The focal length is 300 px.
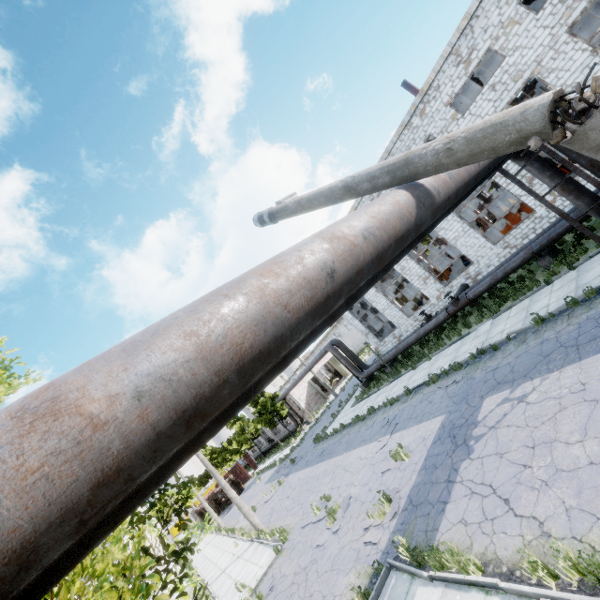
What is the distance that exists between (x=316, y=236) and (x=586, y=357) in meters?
8.97

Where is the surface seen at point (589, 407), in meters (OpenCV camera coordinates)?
(6.05, 2.25, 6.28)

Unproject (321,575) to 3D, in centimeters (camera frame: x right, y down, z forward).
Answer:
(67, 875, 954)

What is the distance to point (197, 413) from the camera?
1.37 m

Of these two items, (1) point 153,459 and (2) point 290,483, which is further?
(2) point 290,483

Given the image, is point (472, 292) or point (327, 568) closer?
point (327, 568)

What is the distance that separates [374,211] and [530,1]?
3043cm

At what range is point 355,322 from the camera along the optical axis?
30.3m

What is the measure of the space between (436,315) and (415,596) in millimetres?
16588

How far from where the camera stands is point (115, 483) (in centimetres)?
114

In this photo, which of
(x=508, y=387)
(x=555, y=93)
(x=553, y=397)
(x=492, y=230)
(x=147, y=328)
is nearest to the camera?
(x=147, y=328)

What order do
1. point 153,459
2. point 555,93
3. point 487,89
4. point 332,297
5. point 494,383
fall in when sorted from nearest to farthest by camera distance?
point 153,459
point 332,297
point 555,93
point 494,383
point 487,89

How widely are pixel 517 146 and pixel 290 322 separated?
8.44ft

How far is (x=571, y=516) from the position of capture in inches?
193

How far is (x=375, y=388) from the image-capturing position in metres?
24.4

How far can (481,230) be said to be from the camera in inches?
1321

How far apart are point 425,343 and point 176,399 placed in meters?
22.2

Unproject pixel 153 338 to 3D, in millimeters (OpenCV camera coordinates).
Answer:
(-673, 179, 1377)

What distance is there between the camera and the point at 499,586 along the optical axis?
481 cm

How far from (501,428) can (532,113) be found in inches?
324

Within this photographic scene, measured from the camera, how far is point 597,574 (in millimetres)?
3971

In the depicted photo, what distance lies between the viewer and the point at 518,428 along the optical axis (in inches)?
294

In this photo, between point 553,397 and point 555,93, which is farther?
point 553,397
